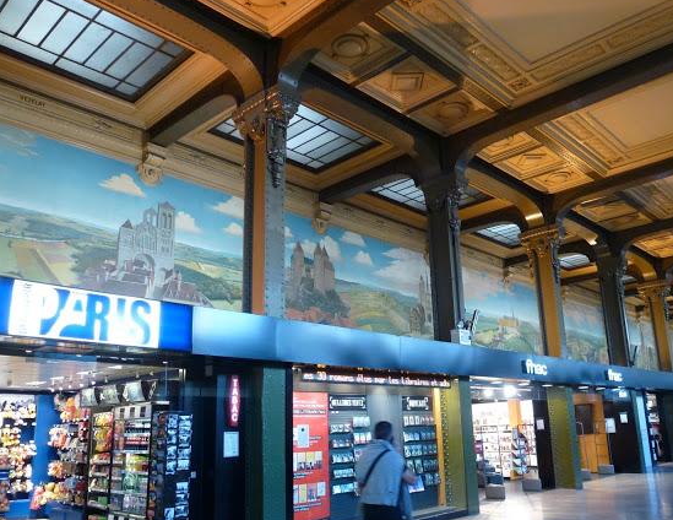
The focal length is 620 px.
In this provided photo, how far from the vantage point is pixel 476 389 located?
13.5 metres

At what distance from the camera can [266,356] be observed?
26.0 feet

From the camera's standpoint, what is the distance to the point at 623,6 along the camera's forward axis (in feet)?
30.5

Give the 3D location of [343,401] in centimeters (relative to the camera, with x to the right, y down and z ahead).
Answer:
(12, 221, 961)

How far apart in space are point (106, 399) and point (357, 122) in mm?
6355

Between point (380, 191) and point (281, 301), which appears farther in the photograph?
point (380, 191)

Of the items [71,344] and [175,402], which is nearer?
[71,344]

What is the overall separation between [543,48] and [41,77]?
27.3 feet

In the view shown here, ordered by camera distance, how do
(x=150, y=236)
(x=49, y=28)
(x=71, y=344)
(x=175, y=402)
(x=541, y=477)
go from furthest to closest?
(x=541, y=477) > (x=150, y=236) > (x=49, y=28) > (x=175, y=402) > (x=71, y=344)

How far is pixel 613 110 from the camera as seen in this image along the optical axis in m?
12.3

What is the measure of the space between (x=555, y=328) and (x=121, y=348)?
1177 centimetres

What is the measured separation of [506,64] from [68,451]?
994 cm

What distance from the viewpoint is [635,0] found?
30.1 feet

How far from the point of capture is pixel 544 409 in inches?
586

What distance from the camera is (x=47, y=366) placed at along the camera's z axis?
756 centimetres

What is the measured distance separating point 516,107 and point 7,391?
407 inches

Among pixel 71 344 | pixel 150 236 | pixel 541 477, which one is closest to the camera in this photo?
pixel 71 344

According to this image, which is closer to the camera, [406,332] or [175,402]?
[175,402]

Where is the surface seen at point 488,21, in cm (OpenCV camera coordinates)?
(233, -365, 945)

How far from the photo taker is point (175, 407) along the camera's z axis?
26.0 feet

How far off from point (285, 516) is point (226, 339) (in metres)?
2.42

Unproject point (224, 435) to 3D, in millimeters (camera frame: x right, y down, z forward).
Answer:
(-1408, 2223, 7811)

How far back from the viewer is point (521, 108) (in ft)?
38.5
